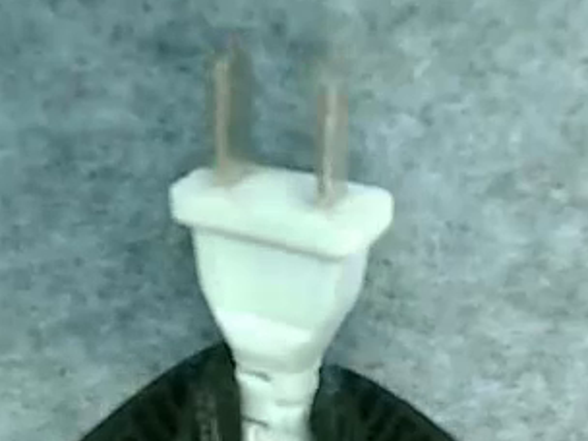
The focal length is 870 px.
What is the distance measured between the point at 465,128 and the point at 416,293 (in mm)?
23

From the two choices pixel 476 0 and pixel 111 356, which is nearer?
pixel 476 0

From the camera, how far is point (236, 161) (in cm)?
10.4

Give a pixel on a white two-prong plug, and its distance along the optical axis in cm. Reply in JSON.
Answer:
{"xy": [279, 248], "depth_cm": 10.1}

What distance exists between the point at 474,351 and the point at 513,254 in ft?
0.050

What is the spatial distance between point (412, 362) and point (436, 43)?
0.142 ft

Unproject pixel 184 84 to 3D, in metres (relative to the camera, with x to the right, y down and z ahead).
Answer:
(-0.013, -0.016, 0.101)

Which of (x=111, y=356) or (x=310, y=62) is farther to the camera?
(x=111, y=356)

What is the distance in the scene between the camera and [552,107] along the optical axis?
9.8 centimetres

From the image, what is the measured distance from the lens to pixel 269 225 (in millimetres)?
99

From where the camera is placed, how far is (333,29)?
0.317 feet

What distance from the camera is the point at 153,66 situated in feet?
0.329

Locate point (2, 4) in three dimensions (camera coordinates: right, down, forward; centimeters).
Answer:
(-3.2, -2.4, 9.8)

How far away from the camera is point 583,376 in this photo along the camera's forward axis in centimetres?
11.5

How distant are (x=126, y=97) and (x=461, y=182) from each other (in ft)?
0.133

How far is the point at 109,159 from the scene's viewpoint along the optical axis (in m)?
0.106

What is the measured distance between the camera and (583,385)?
0.380 ft
